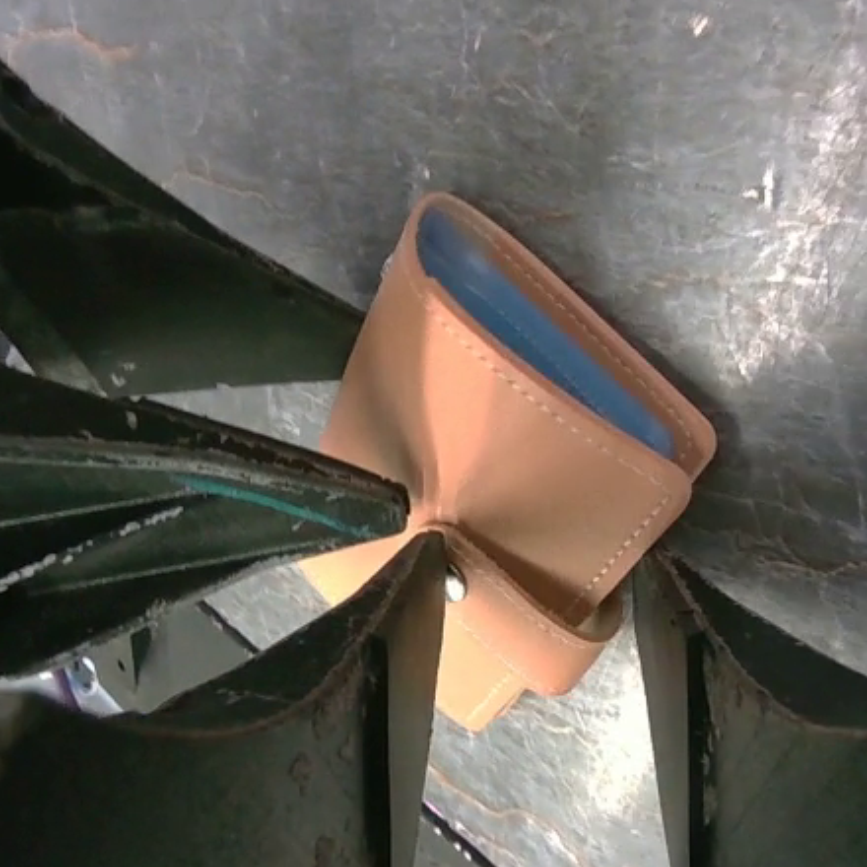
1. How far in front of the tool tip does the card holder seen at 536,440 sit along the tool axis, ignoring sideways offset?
0.7 cm
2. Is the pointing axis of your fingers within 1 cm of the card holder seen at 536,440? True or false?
false
